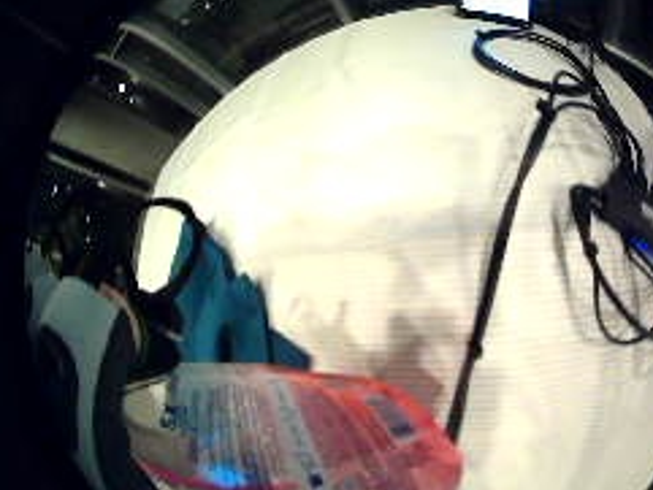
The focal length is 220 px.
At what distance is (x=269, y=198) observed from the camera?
9.71 inches

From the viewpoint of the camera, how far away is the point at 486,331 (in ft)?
0.35

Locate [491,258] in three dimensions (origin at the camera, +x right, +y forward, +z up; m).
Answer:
(0.106, 0.116, -0.008)

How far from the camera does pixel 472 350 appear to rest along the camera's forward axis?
10.8cm

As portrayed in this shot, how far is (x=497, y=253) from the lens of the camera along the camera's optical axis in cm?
11.4

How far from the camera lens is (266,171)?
0.27m

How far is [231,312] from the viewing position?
223 millimetres

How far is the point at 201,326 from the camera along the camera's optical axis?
247 mm

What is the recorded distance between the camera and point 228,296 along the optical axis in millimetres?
230

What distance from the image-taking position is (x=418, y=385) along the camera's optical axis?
0.12 meters
